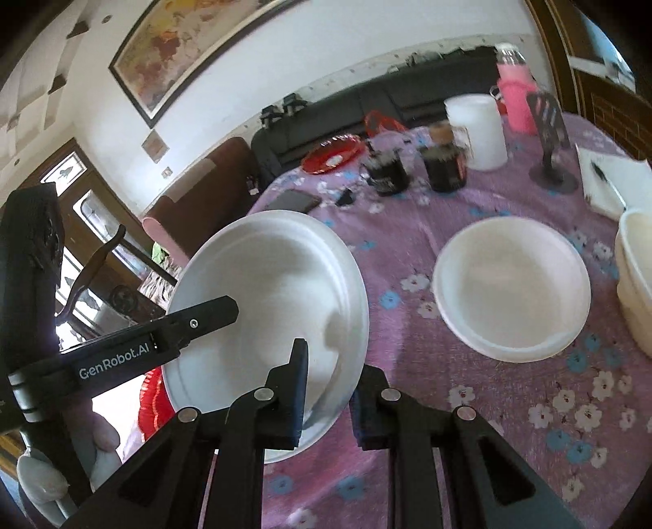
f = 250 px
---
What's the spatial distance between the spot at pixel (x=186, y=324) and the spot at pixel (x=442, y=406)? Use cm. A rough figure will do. Close to 18 centimetres.
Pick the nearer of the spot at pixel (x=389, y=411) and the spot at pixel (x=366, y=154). The spot at pixel (x=389, y=411) is nearer.
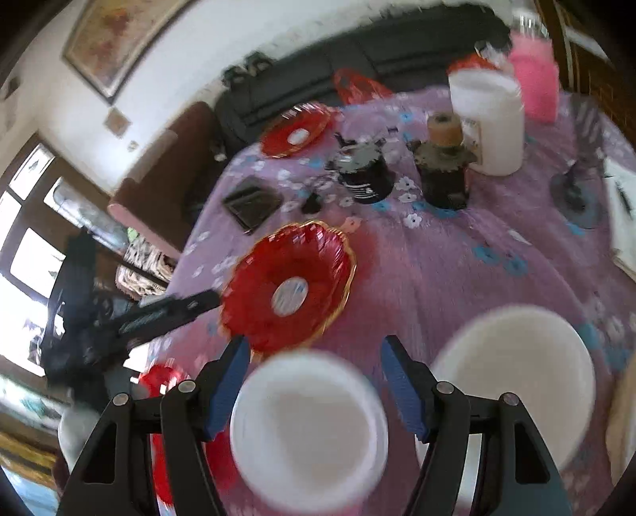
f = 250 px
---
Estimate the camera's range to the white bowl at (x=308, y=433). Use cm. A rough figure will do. The white bowl at (x=308, y=433) sits about 19 centimetres away.
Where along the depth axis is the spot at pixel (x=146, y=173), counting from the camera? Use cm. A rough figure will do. Estimated at 101 centimetres.
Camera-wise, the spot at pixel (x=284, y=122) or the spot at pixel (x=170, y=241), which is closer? Going with the spot at pixel (x=284, y=122).
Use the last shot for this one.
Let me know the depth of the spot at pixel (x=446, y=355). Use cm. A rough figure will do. 13 centimetres.
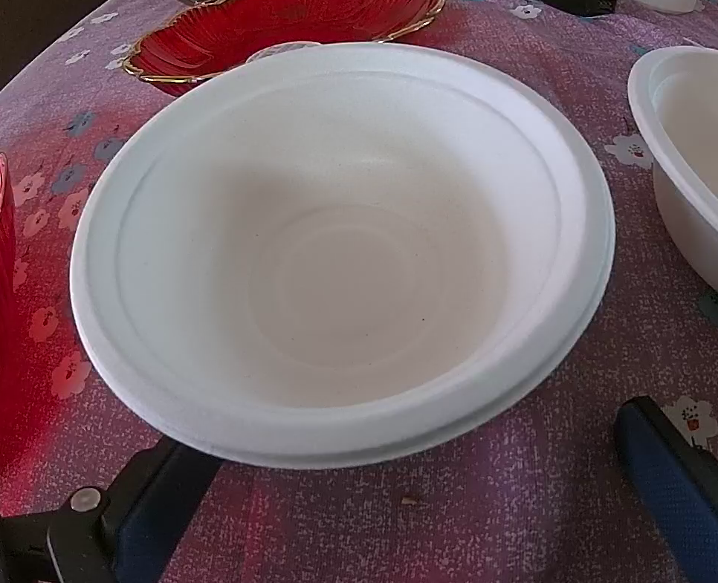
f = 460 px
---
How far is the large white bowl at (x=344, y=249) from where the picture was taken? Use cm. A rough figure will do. It's about 14 centimetres away.
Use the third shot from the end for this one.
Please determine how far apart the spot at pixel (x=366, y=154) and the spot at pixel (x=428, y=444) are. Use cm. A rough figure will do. Approximately 56 centimetres.
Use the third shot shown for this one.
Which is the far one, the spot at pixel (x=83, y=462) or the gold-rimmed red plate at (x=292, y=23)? The farther one is the gold-rimmed red plate at (x=292, y=23).
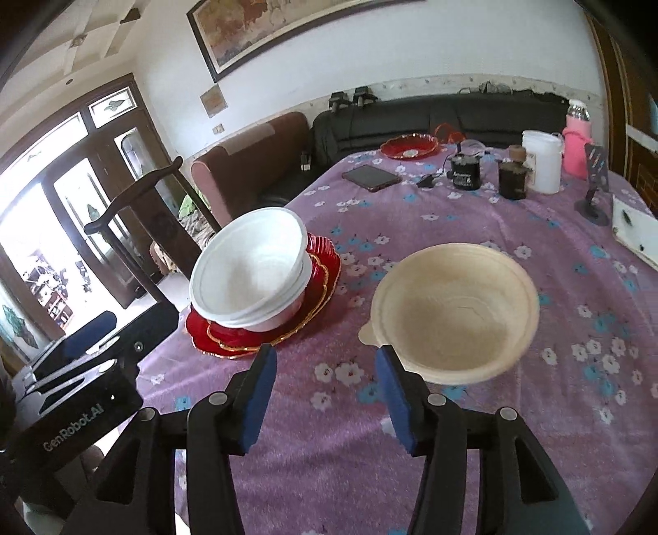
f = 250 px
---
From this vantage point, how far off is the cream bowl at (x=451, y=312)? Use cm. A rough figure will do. It's about 23 centimetres away.
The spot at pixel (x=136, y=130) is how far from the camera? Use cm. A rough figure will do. It's roughly 204 centimetres from the lens.
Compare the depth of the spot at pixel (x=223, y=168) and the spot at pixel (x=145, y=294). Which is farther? That's the spot at pixel (x=145, y=294).
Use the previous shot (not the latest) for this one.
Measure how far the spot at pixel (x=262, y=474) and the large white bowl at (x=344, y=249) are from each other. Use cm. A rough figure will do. The distance is about 7 centimetres.
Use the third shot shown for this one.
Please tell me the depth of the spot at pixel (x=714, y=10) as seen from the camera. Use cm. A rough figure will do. Around 25 centimetres.
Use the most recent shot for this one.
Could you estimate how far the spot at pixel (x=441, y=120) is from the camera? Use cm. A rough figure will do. Roughly 111 centimetres.
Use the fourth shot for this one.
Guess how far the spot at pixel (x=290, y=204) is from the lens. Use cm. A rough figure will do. 55 centimetres from the camera.
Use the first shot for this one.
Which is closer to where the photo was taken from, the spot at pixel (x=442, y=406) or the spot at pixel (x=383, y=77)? The spot at pixel (x=442, y=406) is nearer the lens.
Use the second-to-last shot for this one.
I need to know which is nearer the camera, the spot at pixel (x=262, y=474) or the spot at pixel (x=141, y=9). The spot at pixel (x=262, y=474) is closest.
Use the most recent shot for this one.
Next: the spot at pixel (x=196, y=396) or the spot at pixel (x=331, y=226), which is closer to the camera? That would be the spot at pixel (x=196, y=396).
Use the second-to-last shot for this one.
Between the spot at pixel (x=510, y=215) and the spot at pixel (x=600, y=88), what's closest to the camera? The closer one is the spot at pixel (x=510, y=215).
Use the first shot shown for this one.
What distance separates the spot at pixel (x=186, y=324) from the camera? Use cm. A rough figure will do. Its depth is about 12 centimetres.
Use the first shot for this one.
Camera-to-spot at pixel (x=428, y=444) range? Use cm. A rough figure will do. Roughly 5 centimetres.
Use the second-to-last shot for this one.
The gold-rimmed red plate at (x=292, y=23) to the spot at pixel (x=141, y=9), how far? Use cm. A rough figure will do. About 20 centimetres, straight-line.
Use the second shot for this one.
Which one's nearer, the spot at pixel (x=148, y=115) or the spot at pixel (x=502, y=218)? Going with the spot at pixel (x=502, y=218).
